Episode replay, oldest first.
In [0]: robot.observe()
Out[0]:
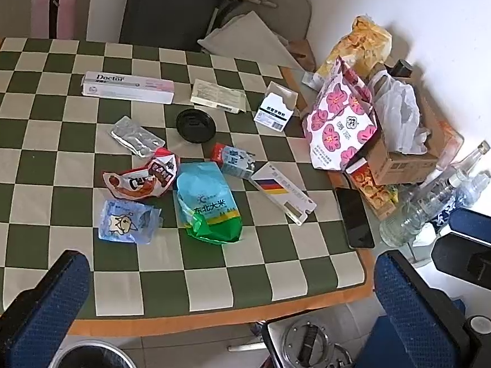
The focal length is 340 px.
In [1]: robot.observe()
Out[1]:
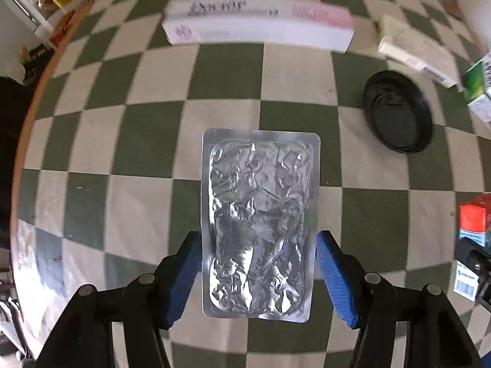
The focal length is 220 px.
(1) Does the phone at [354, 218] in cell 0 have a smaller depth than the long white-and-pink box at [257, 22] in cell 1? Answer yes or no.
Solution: no
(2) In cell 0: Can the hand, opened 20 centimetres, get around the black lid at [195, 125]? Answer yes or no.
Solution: yes
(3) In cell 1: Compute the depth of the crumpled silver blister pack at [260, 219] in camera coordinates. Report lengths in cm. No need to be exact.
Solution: around 12 centimetres
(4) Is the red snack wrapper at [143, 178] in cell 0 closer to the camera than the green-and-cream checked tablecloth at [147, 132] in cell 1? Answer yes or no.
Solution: no
